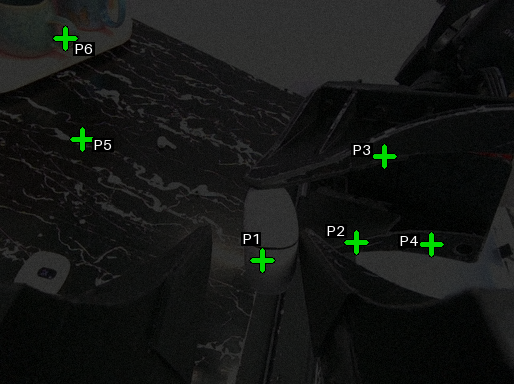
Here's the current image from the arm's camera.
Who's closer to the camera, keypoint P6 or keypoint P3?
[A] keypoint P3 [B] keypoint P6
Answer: A
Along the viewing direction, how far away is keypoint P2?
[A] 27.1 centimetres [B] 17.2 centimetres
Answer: B
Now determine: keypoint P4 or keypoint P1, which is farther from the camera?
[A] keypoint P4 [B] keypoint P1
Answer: A
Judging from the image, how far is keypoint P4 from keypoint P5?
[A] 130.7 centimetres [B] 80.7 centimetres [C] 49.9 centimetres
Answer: C
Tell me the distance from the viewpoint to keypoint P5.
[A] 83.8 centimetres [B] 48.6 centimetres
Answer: B
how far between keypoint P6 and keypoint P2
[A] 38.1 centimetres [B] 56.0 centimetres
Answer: B
